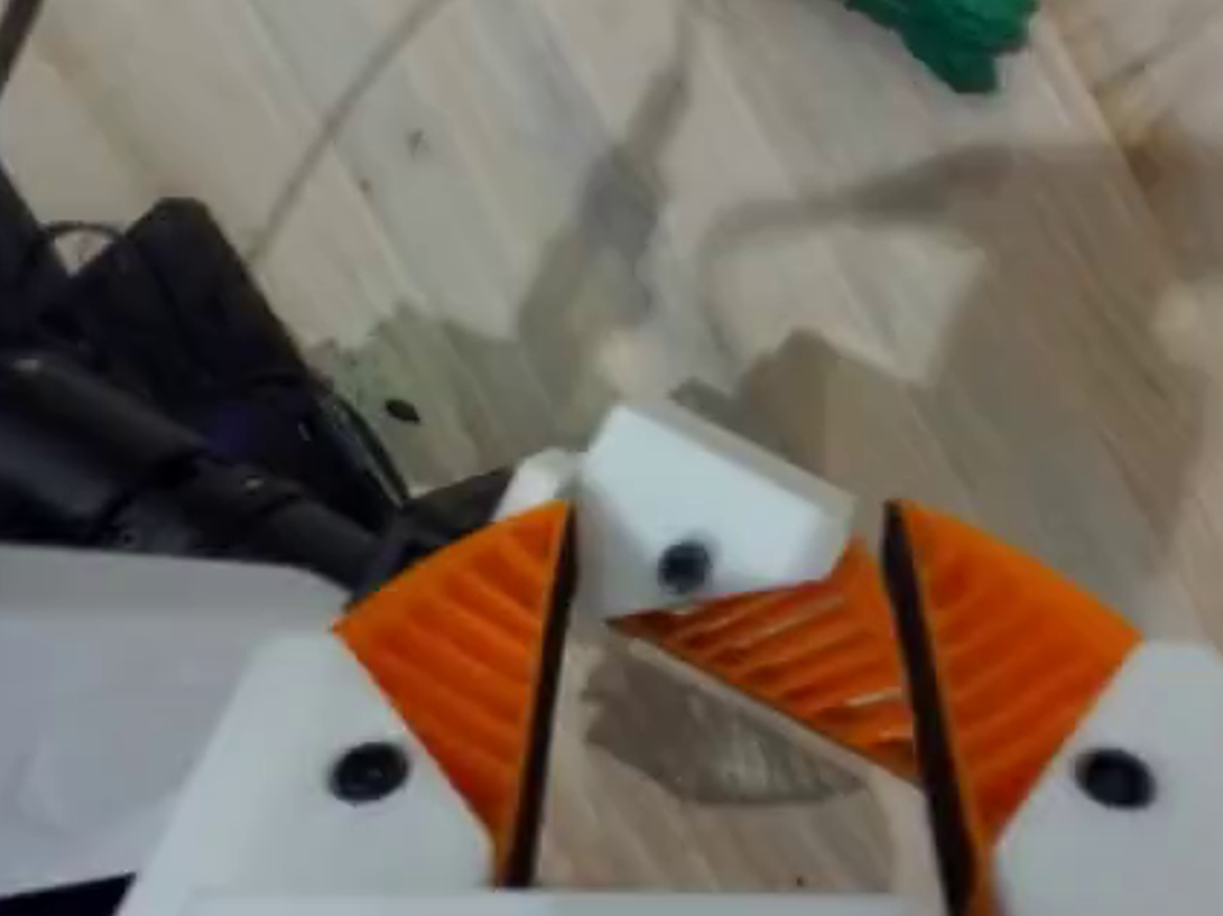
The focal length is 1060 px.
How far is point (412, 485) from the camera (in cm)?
41.0
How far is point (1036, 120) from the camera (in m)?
0.33
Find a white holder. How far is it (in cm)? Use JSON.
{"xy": [682, 505], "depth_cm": 19.3}
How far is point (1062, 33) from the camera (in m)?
0.32
